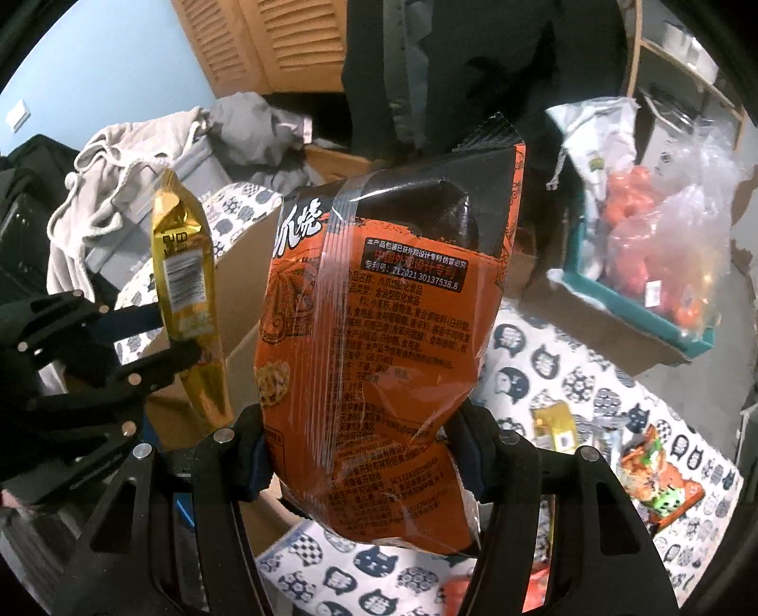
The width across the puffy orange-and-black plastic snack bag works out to 66 mm.
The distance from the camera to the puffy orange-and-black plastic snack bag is 75 mm.
